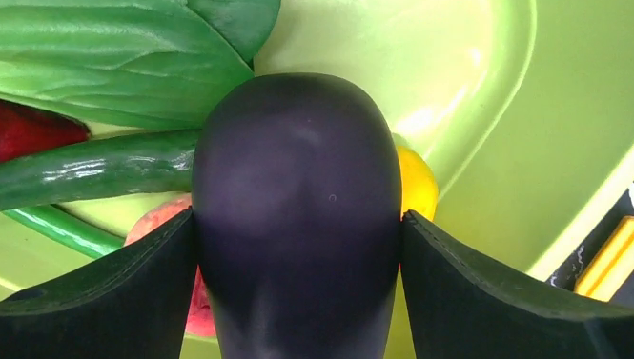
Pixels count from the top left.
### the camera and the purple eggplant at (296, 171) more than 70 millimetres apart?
yes

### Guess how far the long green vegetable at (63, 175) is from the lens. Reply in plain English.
The long green vegetable at (63, 175) appears at a camera distance of 171 millimetres.

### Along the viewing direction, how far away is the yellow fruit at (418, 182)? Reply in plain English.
The depth of the yellow fruit at (418, 182) is 180 millimetres.

